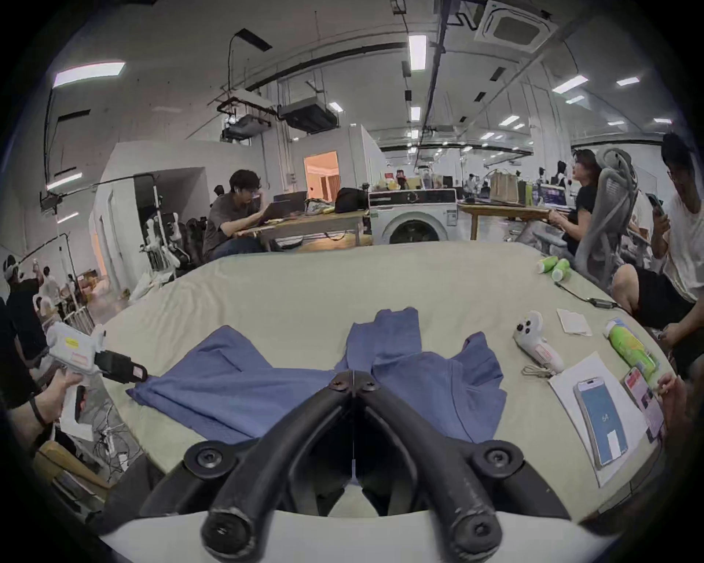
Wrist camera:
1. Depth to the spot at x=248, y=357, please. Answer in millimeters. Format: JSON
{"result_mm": 350}
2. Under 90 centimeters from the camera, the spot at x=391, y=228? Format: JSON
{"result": false}
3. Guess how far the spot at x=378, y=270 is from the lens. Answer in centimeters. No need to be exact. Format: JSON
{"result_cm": 73}
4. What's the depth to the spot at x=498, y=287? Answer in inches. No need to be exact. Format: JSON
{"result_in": 20}
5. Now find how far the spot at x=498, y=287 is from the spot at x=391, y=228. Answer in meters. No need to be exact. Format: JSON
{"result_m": 0.97}
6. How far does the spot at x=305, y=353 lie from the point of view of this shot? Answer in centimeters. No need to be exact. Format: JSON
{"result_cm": 37}
